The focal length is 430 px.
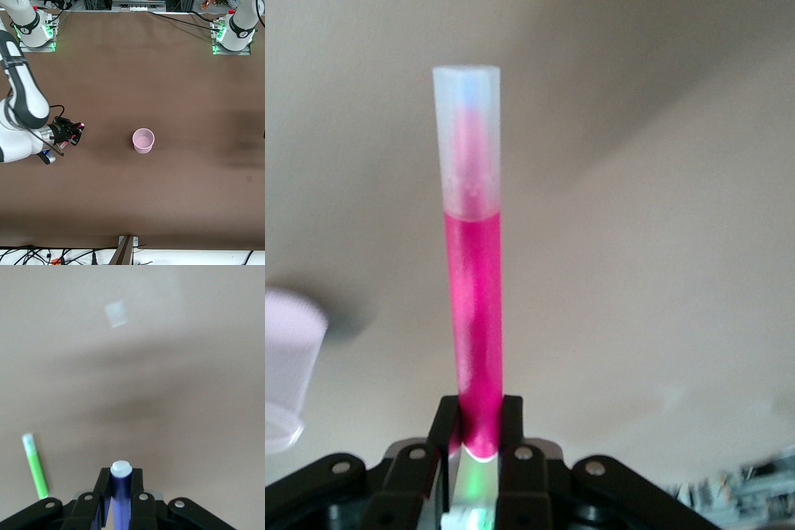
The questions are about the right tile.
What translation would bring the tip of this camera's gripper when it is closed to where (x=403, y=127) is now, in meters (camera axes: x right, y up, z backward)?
(-0.053, 0.137, -0.073)

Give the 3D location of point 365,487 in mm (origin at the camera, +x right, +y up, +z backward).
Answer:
(-43, -58, -108)

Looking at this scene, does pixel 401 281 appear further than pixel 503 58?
Yes

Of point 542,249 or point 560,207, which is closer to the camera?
point 560,207

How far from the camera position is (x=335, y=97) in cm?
22.1

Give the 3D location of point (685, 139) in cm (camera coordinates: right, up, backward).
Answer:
(9.1, 7.3, -25.3)

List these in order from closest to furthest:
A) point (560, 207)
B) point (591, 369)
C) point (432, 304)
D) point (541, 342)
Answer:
point (560, 207)
point (432, 304)
point (541, 342)
point (591, 369)

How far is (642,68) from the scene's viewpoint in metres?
0.22

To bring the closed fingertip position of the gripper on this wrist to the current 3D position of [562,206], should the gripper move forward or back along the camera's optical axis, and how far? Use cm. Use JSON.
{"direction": "forward", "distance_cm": 12.2}

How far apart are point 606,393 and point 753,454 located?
0.35 meters

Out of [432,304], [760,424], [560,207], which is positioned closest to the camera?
[560,207]

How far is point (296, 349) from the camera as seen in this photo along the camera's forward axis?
0.33m

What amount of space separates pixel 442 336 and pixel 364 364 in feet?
0.32

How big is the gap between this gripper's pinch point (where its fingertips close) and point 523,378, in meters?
0.30

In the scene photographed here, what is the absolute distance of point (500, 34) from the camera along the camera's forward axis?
0.20 meters

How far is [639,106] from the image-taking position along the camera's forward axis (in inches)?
9.29

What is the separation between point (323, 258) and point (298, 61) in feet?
0.48

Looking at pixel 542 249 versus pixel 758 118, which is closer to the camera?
pixel 758 118

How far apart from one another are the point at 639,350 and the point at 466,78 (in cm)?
37.5

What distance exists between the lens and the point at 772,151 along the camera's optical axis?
0.26m

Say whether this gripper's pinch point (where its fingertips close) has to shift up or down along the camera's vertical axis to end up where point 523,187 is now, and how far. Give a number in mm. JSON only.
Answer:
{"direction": "up", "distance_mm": 110}

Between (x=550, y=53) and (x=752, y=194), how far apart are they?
0.548ft

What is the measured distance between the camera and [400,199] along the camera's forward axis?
0.27m

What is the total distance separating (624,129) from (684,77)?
1.55 inches

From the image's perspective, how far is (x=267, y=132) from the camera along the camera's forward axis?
232 mm

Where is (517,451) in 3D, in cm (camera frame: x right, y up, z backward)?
(-0.4, -5.2, -11.8)

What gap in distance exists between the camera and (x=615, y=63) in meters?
0.22
